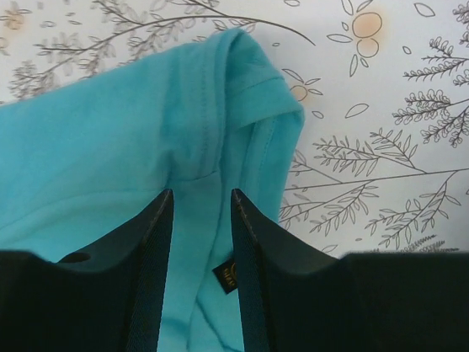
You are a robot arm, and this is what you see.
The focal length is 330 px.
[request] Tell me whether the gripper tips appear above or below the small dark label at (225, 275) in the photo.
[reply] Above.
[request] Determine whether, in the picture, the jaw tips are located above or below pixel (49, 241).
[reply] Above.
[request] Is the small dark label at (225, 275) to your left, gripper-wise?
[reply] No.
